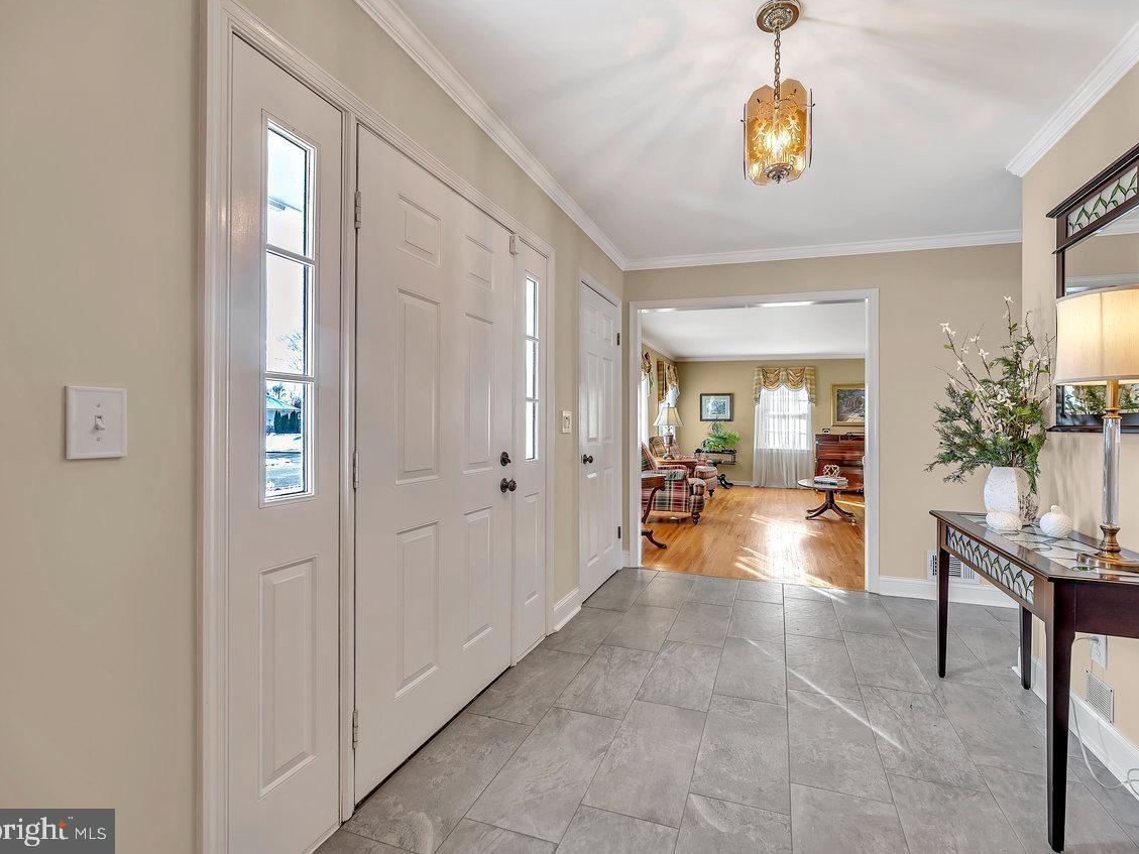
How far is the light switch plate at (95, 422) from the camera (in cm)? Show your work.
Edges: (95, 387), (95, 459)
Real span ≈ 13.1 cm
Span in pixels = 459 - 387 = 72 px
Focal length ≈ 500 px
Distance from the camera = focal length · real span / span in pixels = 500 · 13.1 / 72 = 91.0 cm
